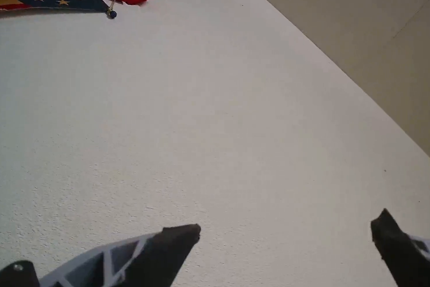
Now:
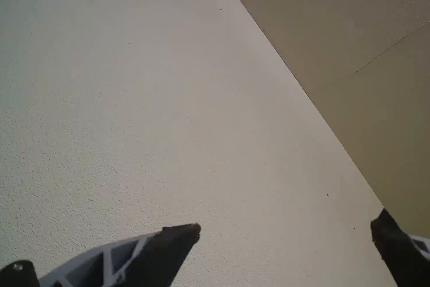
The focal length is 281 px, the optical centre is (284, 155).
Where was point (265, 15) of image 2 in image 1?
[287, 1]
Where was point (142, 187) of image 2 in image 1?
[196, 188]
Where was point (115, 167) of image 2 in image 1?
[167, 172]
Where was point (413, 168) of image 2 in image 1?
out of view
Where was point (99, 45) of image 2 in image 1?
[131, 61]
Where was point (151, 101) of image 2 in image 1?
[191, 104]
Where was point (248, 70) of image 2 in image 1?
[280, 58]
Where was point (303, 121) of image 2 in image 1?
[345, 100]
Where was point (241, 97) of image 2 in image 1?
[278, 86]
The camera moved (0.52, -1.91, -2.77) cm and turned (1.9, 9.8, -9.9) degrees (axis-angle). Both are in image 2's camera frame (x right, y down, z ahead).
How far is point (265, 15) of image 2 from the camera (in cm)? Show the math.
In image 1: (287, 1)
Lens distortion: small
Corrected for the turn = (287, 1) rotated by (-1.9, -9.8, 9.9) degrees = (265, 11)
Disparity in y = 11 − 15 = -4 px, too small to triangulate
Depth by eye ≈ 186.7 cm
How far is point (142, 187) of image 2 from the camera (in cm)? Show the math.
In image 1: (196, 188)
Lens distortion: too large to triangulate
Depth by eye ≈ 53.2 cm
